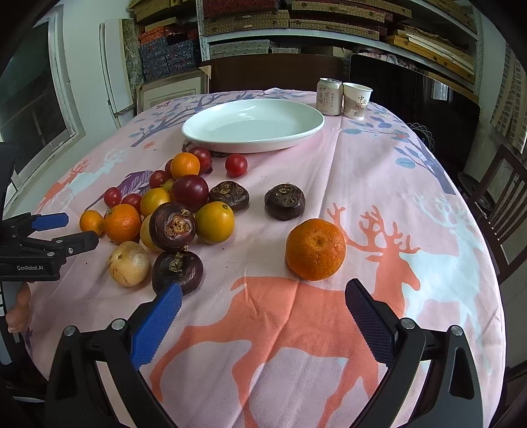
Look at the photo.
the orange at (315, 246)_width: 4.4 cm
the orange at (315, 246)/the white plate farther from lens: The white plate
